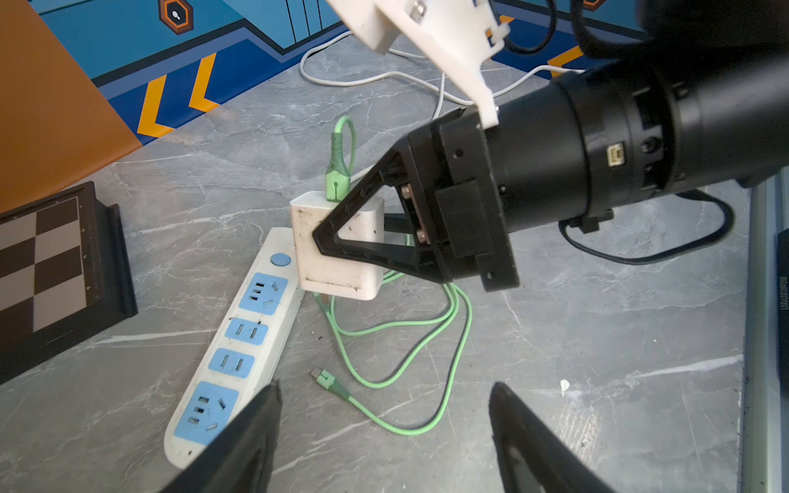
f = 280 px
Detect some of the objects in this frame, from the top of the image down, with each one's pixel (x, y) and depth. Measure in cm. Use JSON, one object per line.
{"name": "green charging cable", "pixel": [338, 176], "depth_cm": 16.3}
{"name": "white power strip", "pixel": [242, 358], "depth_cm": 21.9}

